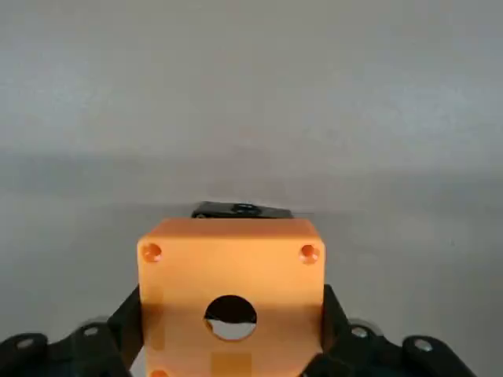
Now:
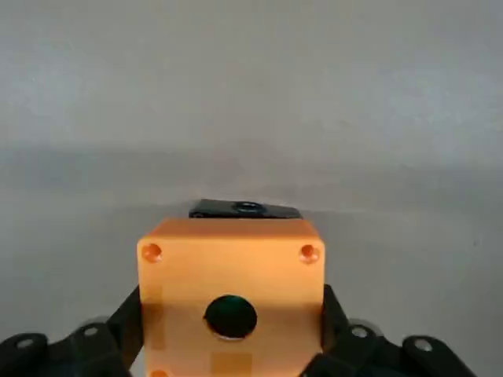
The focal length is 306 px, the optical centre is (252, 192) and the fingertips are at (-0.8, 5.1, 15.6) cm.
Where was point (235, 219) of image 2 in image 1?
[236, 219]
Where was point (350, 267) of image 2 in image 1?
[342, 265]
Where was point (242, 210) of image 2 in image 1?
[240, 211]
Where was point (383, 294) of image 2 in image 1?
[373, 292]
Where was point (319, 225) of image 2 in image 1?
[318, 226]
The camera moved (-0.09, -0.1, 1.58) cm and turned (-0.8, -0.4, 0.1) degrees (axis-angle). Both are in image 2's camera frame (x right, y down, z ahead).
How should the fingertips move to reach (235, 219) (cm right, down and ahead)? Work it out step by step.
In image 1: (236, 219)
Lens distortion: small
Corrected for the turn = (236, 219) rotated by (0.8, 0.4, -0.1) degrees = (238, 215)
Disparity in y = 215 − 219 = -4 px, too small to triangulate
Estimated depth ≈ 15.4 cm
Right of the camera = (x − centre x) × depth / focal length = (235 − 252) × 15.4 / 306 = -0.9 cm
Down from the camera = (y − centre y) × depth / focal length = (219 − 192) × 15.4 / 306 = 1.4 cm
From the fingertips = (right, down, depth) − fingertips = (-0.9, 1.4, 15.4) − (-0.8, 5.1, 15.6) = (-0.1, -3.7, -0.2) cm
Would the fingertips close on that exact spot? no
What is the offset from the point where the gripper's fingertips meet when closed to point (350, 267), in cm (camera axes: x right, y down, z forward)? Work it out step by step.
In image 1: (342, 265)
Lens distortion: small
Corrected for the turn = (342, 265) rotated by (0.8, 0.4, -0.1) degrees = (344, 260)
Disparity in y = 260 − 267 = -7 px, too small to triangulate
Estimated depth ≈ 21.4 cm
Right of the camera = (x − centre x) × depth / focal length = (350 − 252) × 21.4 / 306 = 6.9 cm
Down from the camera = (y − centre y) × depth / focal length = (267 − 192) × 21.4 / 306 = 5.2 cm
From the fingertips = (right, down, depth) − fingertips = (6.9, 5.2, 21.4) − (-0.8, 5.1, 15.6) = (7.7, 0.1, 5.8) cm
Would the fingertips close on that exact spot? no
